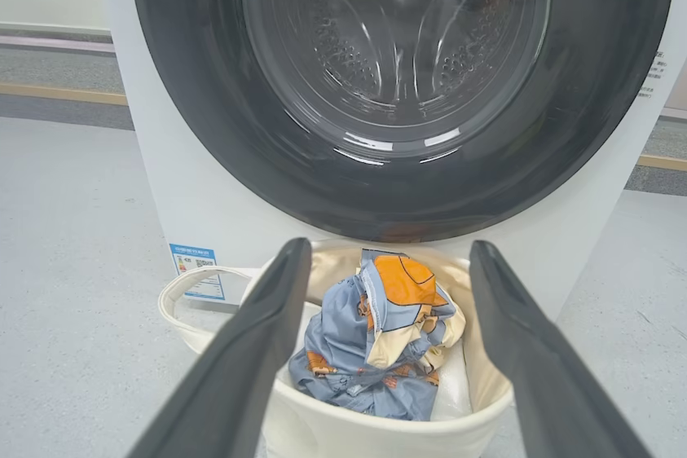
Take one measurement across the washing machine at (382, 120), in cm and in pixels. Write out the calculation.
Real size: about 61.6 cm
Endpoints: (133, 120), (655, 120)
Size in the image = 655 - 133 = 522 px
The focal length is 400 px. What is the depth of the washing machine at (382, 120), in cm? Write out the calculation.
Distance from the camera = focal length * real size / size in the image = 400 * 61.6 / 522 = 47.2 cm
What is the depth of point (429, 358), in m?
0.49
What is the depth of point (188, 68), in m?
0.41
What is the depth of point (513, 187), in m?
0.46
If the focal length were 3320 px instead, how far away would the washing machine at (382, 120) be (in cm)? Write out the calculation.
Distance from the camera = focal length * real size / size in the image = 3320 * 61.6 / 522 = 391.8 cm
